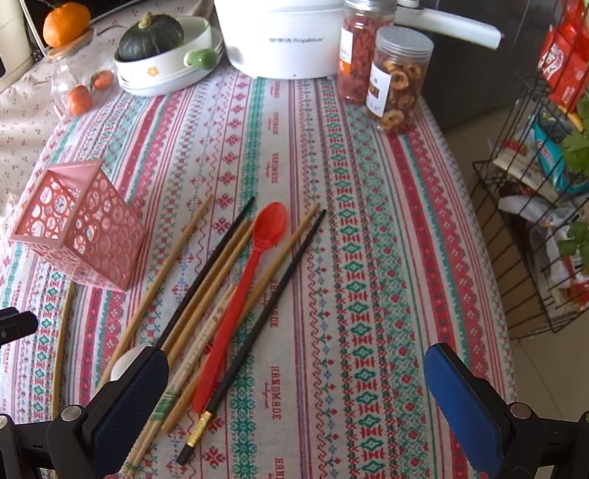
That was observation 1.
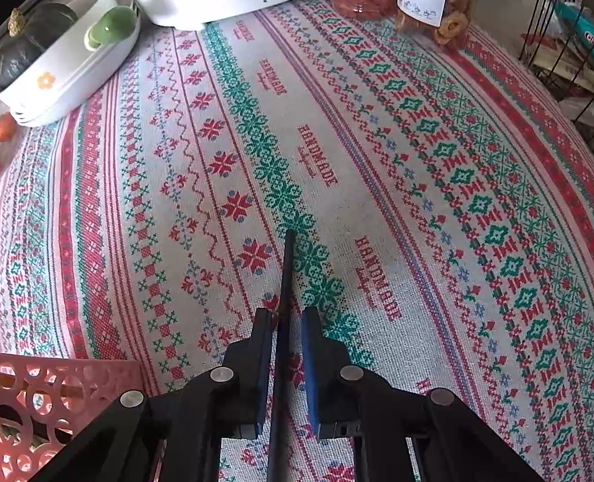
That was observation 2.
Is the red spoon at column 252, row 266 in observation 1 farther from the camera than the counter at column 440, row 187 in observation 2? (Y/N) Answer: Y
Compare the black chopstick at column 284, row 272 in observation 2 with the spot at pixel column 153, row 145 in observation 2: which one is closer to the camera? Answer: the black chopstick at column 284, row 272 in observation 2
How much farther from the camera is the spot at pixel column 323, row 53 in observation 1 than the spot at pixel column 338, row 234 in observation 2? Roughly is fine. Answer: 196 millimeters
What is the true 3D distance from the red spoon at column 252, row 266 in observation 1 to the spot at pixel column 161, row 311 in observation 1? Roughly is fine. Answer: around 90 millimeters
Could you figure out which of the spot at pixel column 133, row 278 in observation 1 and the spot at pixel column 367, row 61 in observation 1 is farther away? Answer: the spot at pixel column 367, row 61 in observation 1
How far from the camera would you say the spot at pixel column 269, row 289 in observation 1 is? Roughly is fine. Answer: around 246 millimeters
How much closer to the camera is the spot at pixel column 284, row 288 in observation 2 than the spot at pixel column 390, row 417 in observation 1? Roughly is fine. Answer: 53 millimeters
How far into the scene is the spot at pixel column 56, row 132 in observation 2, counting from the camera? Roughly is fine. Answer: around 199 millimeters
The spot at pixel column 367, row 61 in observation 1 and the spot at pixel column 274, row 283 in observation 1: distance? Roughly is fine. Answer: around 265 millimeters
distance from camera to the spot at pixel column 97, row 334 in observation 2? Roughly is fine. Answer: around 136 millimeters
